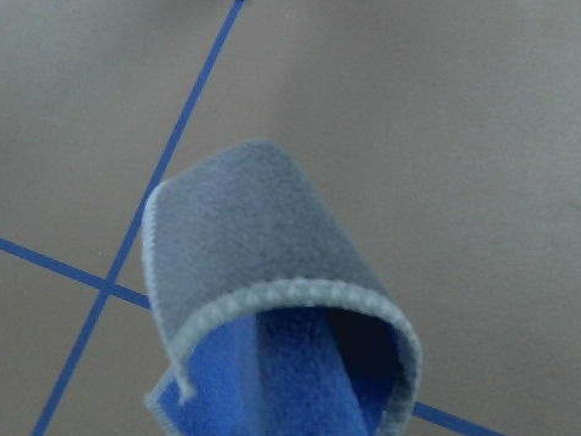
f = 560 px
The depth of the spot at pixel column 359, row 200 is 47.7 centimeters.
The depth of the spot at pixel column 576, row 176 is 45.5 centimeters.
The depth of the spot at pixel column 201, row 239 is 14.4 centimeters.
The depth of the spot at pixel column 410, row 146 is 48.7 centimeters.
